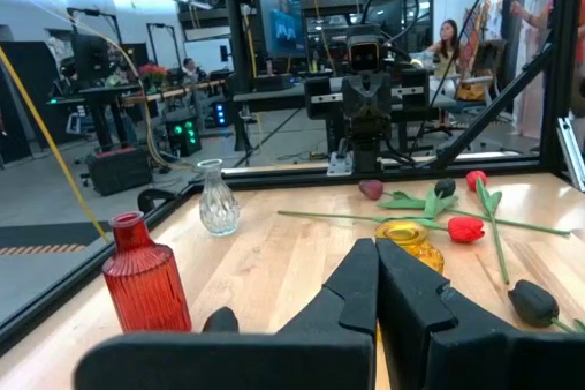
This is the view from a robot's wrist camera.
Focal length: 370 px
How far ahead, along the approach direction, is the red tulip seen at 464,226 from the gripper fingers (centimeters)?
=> 35.1cm.
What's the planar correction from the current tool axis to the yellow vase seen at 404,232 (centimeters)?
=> Right: 4.4cm; down: 8.1cm.
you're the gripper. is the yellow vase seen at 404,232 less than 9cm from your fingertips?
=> Nope.
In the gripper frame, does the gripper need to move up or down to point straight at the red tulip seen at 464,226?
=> Down.
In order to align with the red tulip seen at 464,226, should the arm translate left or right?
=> Right.
